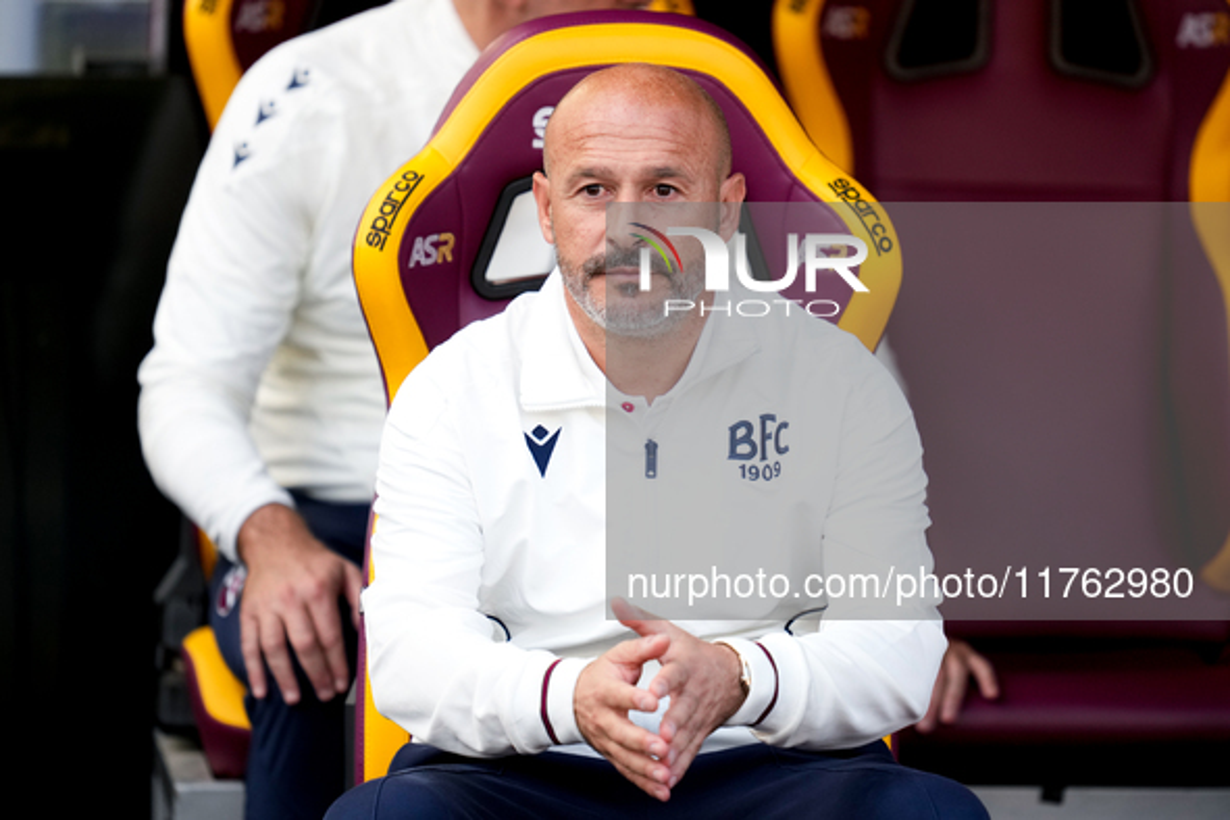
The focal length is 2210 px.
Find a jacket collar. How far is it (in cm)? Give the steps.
Position in the image: (583, 377)
Edge pixels: (523, 361), (756, 338)
Apparent span = sqrt((756 - 523)**2 + (361 - 338)**2) = 234 px
Actual span ~ 20.9 cm
Depth = focal length * actual span / apparent span = 2210 * 20.9 / 234 = 197.4 cm
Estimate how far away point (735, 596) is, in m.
1.94
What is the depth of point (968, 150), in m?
2.65
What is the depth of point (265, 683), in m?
2.21
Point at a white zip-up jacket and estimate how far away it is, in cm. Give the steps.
Position in the image: (550, 527)
Edge pixels: (375, 540), (925, 519)
Apparent span = sqrt((925 - 375)**2 + (540 - 519)**2) = 550 px
Actual span ~ 47.9 cm
Depth = focal length * actual span / apparent span = 2210 * 47.9 / 550 = 192.5 cm
